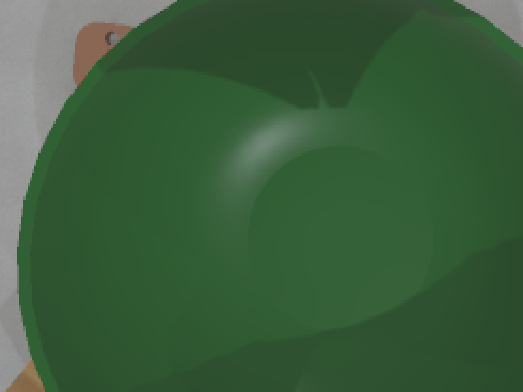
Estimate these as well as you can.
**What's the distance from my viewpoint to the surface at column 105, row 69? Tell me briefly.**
Close to 205 mm.

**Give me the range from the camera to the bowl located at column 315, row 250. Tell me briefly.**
Somewhere near 252 mm.

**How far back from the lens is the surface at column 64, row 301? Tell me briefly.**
Close to 224 mm.

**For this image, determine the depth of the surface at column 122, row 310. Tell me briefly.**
Somewhere near 239 mm.

